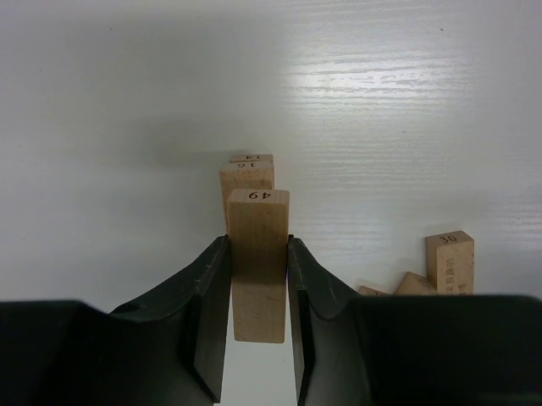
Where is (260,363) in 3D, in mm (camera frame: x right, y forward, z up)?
(-11, 252, -122)

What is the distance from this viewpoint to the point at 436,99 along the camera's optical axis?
18.7cm

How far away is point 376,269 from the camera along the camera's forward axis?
0.23 meters

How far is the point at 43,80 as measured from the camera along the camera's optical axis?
0.18 metres

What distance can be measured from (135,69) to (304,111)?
0.09 m

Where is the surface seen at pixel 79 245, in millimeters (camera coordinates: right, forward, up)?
(-127, 213, -27)

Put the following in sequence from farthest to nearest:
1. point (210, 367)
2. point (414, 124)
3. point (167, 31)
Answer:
point (414, 124) > point (167, 31) > point (210, 367)

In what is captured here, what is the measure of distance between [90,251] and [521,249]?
0.944 feet

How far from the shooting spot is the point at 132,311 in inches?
2.68

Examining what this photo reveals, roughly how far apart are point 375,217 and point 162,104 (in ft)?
0.48

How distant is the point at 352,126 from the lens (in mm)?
191

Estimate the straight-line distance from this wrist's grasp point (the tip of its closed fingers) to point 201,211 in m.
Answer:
0.07

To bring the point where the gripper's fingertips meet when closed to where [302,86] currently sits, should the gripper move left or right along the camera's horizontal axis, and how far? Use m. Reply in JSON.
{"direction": "right", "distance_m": 0.022}

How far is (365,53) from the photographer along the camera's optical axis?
0.583 feet

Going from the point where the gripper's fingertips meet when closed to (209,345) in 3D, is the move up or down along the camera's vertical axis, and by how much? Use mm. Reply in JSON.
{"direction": "down", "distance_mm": 23}

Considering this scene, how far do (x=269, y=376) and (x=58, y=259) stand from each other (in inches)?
6.89

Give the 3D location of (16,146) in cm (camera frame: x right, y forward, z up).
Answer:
(-14.9, 19.0, 3.3)

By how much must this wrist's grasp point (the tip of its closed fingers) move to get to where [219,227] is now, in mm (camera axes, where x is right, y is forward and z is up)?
(-28, 62, 3)

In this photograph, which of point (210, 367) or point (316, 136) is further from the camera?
point (316, 136)

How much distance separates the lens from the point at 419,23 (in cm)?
17.3

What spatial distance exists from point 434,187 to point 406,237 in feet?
0.12

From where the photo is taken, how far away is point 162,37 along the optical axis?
17.2cm

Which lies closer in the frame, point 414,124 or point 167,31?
point 167,31

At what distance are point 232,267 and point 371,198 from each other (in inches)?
4.18

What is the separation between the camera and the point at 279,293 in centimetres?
14.7

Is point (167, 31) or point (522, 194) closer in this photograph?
point (167, 31)

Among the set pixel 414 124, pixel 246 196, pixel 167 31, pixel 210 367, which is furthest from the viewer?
pixel 414 124
